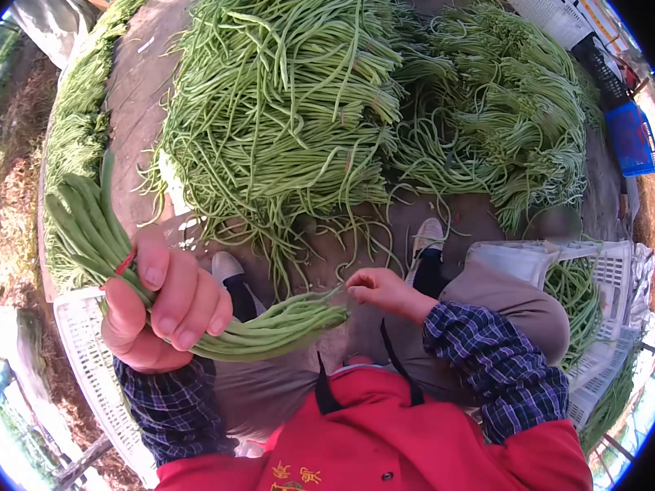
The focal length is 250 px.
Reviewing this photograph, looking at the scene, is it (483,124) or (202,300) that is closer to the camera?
(202,300)

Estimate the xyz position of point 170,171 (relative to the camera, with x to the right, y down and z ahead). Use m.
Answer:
(-0.469, -0.226, 0.632)

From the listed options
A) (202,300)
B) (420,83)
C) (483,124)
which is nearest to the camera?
(202,300)

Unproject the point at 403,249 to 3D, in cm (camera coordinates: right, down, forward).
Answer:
(20.6, 1.1, 66.1)

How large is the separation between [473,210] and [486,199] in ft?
0.205

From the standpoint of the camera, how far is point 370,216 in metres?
0.655

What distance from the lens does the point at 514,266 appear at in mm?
411

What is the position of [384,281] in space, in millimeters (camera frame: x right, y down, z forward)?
(89, 57, 386)

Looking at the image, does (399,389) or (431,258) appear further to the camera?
(431,258)

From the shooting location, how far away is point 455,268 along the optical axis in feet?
2.285

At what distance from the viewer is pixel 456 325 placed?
29.9 centimetres

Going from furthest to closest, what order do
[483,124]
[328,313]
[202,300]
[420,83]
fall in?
1. [420,83]
2. [483,124]
3. [328,313]
4. [202,300]

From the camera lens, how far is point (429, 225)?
0.620m

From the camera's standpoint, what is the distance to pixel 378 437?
21.1cm

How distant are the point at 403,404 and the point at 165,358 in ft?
1.051

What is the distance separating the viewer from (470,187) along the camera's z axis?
0.641 metres

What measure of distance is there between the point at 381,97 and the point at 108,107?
1.183 metres

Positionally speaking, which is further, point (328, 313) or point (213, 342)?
point (328, 313)

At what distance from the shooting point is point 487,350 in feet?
0.831

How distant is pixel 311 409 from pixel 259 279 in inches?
16.08

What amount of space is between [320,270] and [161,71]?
100.5cm

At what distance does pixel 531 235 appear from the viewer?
688 mm

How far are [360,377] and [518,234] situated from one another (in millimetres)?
748
